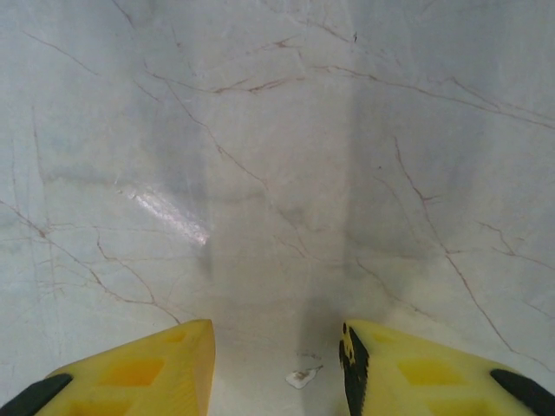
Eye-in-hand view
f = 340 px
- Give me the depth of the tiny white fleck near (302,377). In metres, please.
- ~0.098 metres.
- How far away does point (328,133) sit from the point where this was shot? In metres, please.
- ~0.082 metres.
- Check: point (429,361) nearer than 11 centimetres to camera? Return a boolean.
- True
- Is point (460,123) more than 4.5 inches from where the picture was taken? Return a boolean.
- False
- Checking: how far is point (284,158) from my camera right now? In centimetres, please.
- ~8.5 centimetres.
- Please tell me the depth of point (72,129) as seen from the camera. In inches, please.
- ~3.7 inches.
